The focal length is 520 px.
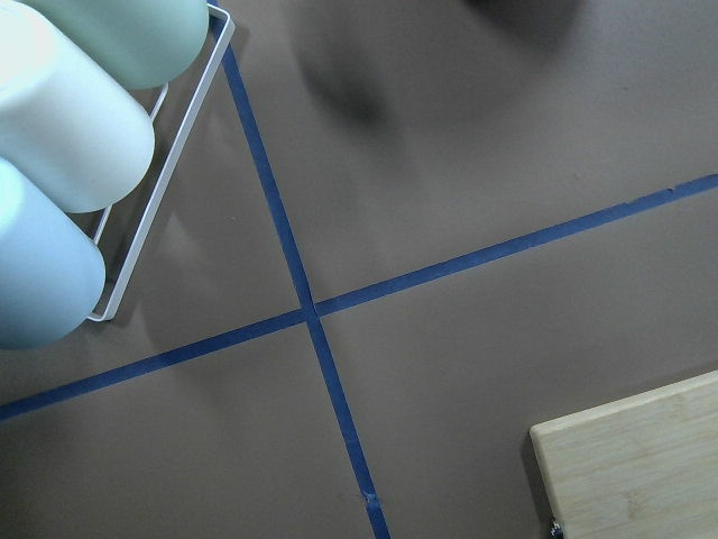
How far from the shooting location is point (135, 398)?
36.4 cm

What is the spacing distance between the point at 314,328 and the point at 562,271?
0.18 metres

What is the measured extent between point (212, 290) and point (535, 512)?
272mm

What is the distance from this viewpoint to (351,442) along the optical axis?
36.2 centimetres

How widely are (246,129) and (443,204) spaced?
0.15 m

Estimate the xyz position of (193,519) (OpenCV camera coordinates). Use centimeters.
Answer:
(-11.5, 17.1, 36.1)

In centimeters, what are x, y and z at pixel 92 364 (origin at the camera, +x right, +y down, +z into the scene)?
(-18.7, 6.4, 36.5)

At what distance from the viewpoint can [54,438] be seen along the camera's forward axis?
363mm

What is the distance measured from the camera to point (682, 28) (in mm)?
370

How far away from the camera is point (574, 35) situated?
0.37 meters

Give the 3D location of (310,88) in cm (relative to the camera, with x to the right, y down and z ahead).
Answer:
(-3.5, -13.1, 37.0)

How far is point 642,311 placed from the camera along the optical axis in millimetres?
364

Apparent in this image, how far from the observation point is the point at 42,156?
237 mm

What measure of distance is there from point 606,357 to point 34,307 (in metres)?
0.35

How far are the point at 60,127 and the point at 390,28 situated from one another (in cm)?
23.5

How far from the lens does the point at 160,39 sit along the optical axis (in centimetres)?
26.7

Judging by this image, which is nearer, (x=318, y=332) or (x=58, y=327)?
(x=58, y=327)

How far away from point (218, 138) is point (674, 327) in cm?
34.6

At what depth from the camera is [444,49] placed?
37.0 cm

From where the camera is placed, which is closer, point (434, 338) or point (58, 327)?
point (58, 327)
